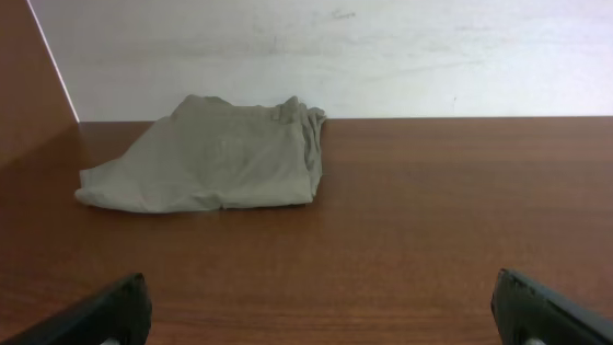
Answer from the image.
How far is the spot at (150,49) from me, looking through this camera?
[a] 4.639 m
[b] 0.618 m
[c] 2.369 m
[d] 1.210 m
[b] 0.618 m
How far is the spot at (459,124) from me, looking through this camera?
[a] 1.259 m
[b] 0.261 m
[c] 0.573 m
[c] 0.573 m
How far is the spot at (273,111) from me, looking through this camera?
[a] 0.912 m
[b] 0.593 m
[b] 0.593 m
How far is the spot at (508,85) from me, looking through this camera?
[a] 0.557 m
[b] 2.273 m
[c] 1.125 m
[a] 0.557 m
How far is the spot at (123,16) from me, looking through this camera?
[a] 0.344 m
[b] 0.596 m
[b] 0.596 m
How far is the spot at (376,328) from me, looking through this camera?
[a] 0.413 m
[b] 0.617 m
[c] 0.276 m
[c] 0.276 m
